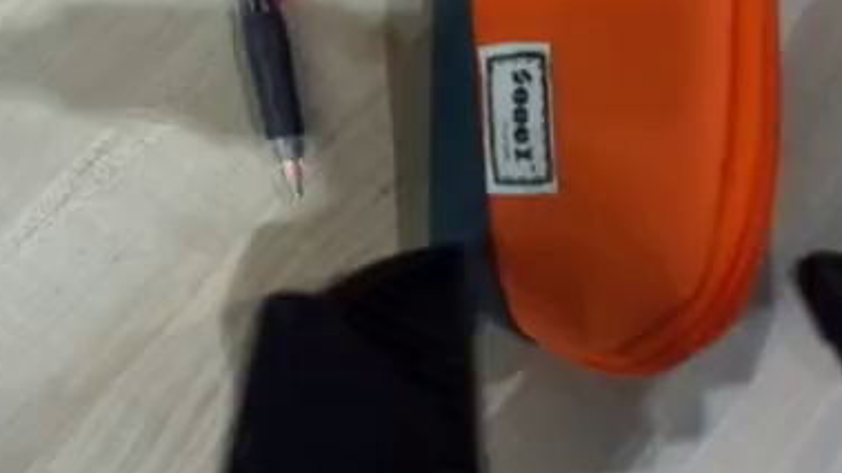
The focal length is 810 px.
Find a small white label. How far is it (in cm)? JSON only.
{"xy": [520, 167], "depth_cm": 20.1}
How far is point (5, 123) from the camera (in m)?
0.211
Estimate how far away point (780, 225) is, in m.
0.275
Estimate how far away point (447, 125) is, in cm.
23.5
